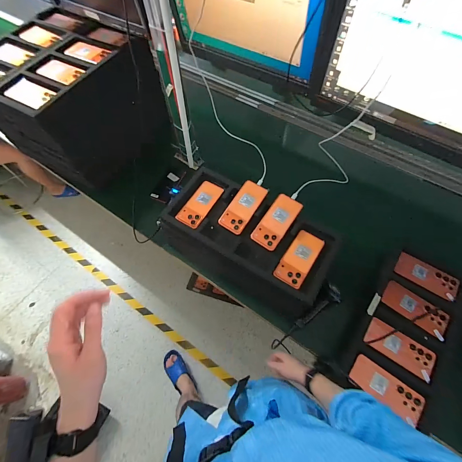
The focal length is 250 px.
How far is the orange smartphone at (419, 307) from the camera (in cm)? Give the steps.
Opposite edges: (384, 290), (446, 329)
Actual size across the view ≈ 20.3 cm
Size in the image = √((446 - 384)² + (329 - 290)²) = 73 px
Depth = focal length × actual size / size in the image = 250 × 20.3 / 73 = 69.5 cm
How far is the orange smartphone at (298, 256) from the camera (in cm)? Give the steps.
Opposite edges: (312, 235), (284, 283)
Actual size across the view ≈ 15.1 cm
Size in the image = √((312 - 284)² + (283 - 235)²) = 56 px
Depth = focal length × actual size / size in the image = 250 × 15.1 / 56 = 67.4 cm
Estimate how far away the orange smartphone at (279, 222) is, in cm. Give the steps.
Opposite edges: (292, 199), (260, 245)
Actual size across the view ≈ 16.1 cm
Size in the image = √((292 - 260)² + (245 - 199)²) = 56 px
Depth = focal length × actual size / size in the image = 250 × 16.1 / 56 = 71.9 cm
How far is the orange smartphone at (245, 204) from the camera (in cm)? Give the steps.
Opposite edges: (258, 185), (228, 230)
Actual size across the view ≈ 16.2 cm
Size in the image = √((258 - 228)² + (230 - 185)²) = 54 px
Depth = focal length × actual size / size in the image = 250 × 16.2 / 54 = 75.0 cm
